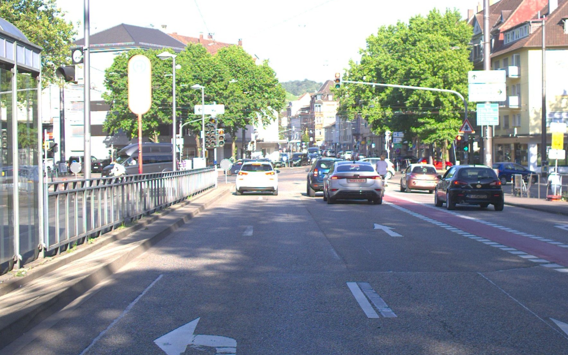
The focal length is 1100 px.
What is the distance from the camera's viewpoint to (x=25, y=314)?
32.6 ft

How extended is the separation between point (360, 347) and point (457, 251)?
1007cm

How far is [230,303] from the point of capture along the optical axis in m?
11.8

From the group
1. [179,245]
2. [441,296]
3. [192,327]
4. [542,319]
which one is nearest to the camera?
[192,327]

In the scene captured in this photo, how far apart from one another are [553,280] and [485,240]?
23.1 ft

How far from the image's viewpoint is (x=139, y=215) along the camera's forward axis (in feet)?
73.1

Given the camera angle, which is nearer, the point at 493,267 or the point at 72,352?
the point at 72,352

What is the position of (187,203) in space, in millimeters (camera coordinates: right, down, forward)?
(-2905, 771, 32996)

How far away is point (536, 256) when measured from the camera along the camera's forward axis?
18043 mm

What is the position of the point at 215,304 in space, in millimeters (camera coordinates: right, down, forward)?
(-727, 1341, 11693)

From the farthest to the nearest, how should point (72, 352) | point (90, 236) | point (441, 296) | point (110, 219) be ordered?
1. point (110, 219)
2. point (90, 236)
3. point (441, 296)
4. point (72, 352)

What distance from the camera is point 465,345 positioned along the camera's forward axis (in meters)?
9.26

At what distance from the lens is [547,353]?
8.81 metres

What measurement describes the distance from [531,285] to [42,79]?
260 inches

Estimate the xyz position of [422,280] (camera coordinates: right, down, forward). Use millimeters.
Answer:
(1787, 1316, 14228)

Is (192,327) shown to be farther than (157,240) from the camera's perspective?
No

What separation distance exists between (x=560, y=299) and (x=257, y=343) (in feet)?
14.7

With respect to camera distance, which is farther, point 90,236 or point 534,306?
point 90,236

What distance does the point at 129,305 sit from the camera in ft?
38.3

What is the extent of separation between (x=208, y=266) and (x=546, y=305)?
5.66 m

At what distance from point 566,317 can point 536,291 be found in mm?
2197

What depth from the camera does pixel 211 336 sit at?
9578mm

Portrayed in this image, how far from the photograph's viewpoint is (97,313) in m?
11.1
